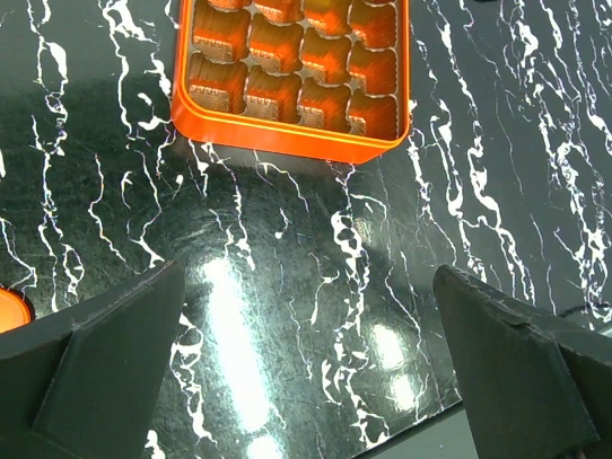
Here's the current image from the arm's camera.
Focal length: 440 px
Report the depth value at the spot at (40,429). Roughly is fine. Don't use digits.
=> three inches
Which is at less depth: the spot at (78,360) or the spot at (423,409)?
=> the spot at (78,360)
From the camera, how far is the spot at (248,344)? Roughly is fine. Don't use digits.
=> fourteen inches
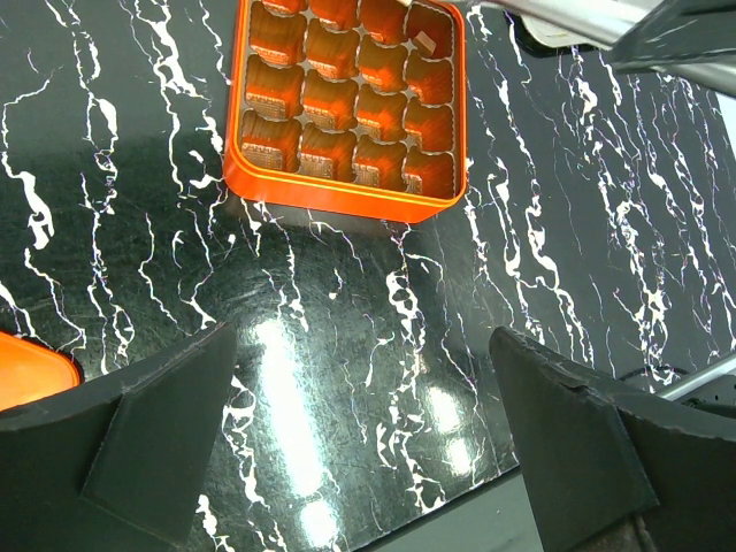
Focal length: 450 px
Report the depth value at the spot at (139,406). Roughly is fine. Don't use digits.
=> three inches
Which is at less depth: the spot at (185,332) or the spot at (569,404)?
=> the spot at (569,404)
From the camera, how far is the spot at (151,25)? Roughly is fine. Don't use digits.
=> thirteen inches
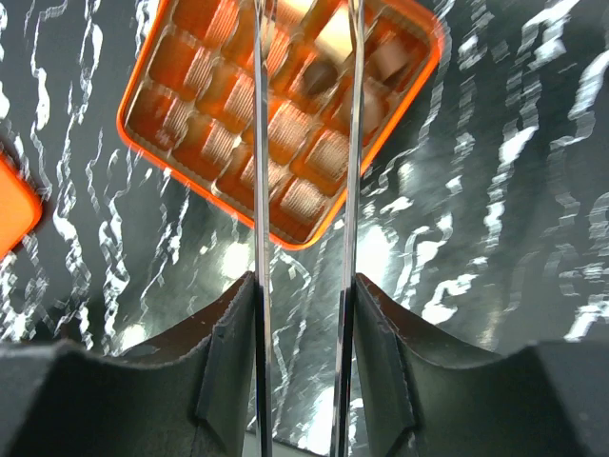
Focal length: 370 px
Report the depth value at the spot at (48,189). Roughly is fine. Don't use digits.
=> fifteen inches
Which is at less depth: the spot at (414,317) or the spot at (520,133)?
=> the spot at (414,317)
From the camera, how far is the spot at (425,295)? Roughly is fine. Don't use digits.
=> thirteen inches
